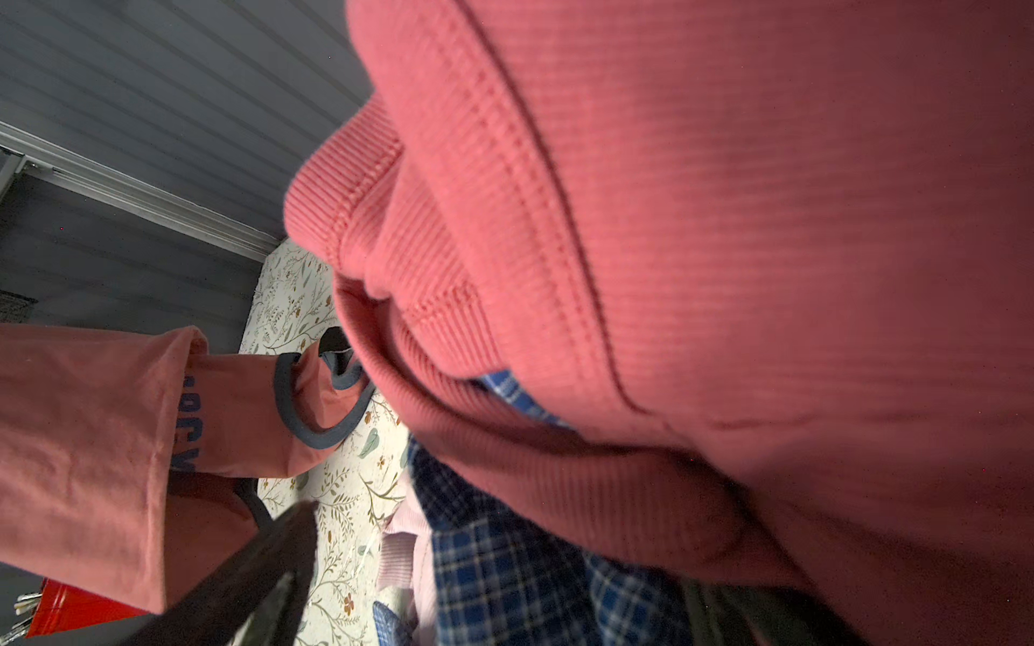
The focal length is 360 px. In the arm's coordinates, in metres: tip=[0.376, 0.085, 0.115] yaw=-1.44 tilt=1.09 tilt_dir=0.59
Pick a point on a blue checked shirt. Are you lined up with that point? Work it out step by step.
Blue checked shirt: pixel (503, 560)
Going straight down, the gripper lands at: (522, 522)
Error right in the image ≈ -0.004 m
Error up in the image ≈ -0.009 m
Image right, in the arm's axes = (cos(yaw), sin(yaw)) = (cos(-1.44), sin(-1.44)) = (0.130, -0.991)
Image up, in the arm's axes = (-sin(yaw), cos(yaw)) = (0.991, 0.130)
Move = error right * image right + error up * image up = -0.004 * (0.130, -0.991) + (-0.009) * (0.991, 0.130) = (-0.009, 0.003) m
New position = tip + move = (0.376, 0.085) + (-0.009, 0.003) = (0.367, 0.088) m
Distance to move = sqrt((-0.009)^2 + 0.003^2) = 0.009 m
Lined up (within 0.02 m)? 0.009 < 0.02, so yes
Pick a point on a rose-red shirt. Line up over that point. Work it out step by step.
Rose-red shirt: pixel (728, 224)
Going straight down, the gripper lands at: (522, 522)
Error right in the image ≈ 0.069 m
Error up in the image ≈ 0.030 m
Image right, in the arm's axes = (cos(yaw), sin(yaw)) = (cos(-1.44), sin(-1.44)) = (0.130, -0.991)
Image up, in the arm's axes = (-sin(yaw), cos(yaw)) = (0.991, 0.130)
Move = error right * image right + error up * image up = 0.069 * (0.130, -0.991) + 0.030 * (0.991, 0.130) = (0.039, -0.064) m
New position = tip + move = (0.376, 0.085) + (0.039, -0.064) = (0.415, 0.021) m
Distance to move = sqrt(0.039^2 + (-0.064)^2) = 0.075 m
Lined up before the move (within 0.02 m)? 0.075 >= 0.02, so no
